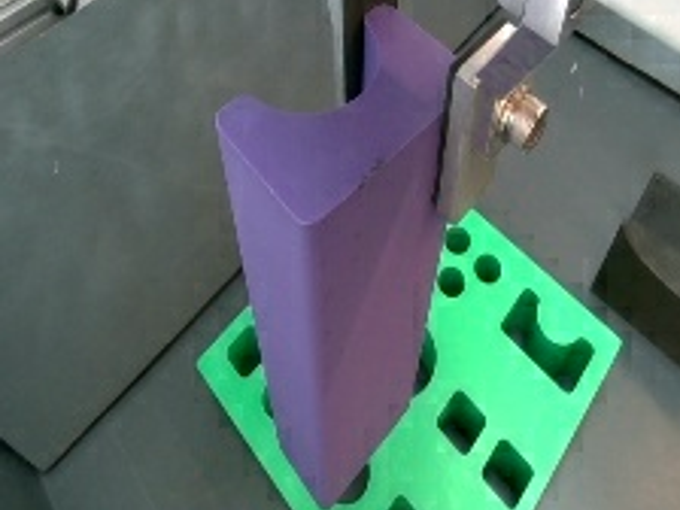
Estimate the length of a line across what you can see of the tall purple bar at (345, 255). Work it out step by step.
Real size ≈ 6.9 cm
Endpoints: (240, 250), (434, 260)
Size in pixels = sqrt((434 - 240)^2 + (260 - 250)^2) = 194 px
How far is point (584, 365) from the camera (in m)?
0.367
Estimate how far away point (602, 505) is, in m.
0.353
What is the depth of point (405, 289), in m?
0.175
